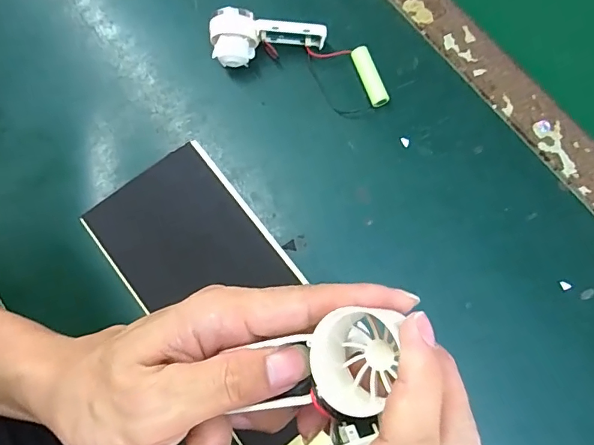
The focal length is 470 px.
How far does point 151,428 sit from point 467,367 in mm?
242

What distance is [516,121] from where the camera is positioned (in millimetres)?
385

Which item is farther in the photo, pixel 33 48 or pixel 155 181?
pixel 33 48

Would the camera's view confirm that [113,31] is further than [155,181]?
Yes

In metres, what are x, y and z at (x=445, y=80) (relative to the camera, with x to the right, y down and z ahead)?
(0.123, -0.119, 0.393)

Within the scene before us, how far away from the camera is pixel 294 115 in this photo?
1.276 feet

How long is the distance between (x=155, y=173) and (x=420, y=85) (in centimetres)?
22.8

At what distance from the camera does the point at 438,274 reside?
35.8 centimetres

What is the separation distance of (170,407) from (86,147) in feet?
0.892

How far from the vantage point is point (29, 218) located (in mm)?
379

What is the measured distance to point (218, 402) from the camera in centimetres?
19.0

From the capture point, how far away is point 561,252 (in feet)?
1.188

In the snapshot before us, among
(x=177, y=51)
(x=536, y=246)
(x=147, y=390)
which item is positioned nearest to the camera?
(x=147, y=390)

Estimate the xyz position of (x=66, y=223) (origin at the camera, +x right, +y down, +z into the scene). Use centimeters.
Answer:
(-18.4, 0.1, 37.6)

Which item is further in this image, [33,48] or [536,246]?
[33,48]

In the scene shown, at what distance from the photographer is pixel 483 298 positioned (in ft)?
1.159

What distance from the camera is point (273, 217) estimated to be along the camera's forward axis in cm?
37.0

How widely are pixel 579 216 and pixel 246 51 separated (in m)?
0.291

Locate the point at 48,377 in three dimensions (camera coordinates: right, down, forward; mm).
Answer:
(-112, 70, 214)

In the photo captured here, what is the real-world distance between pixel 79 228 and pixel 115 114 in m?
0.100

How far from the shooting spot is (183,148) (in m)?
0.380

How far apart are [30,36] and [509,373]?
48.1 cm

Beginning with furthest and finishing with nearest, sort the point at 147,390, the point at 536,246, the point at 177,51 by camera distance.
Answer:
1. the point at 177,51
2. the point at 536,246
3. the point at 147,390
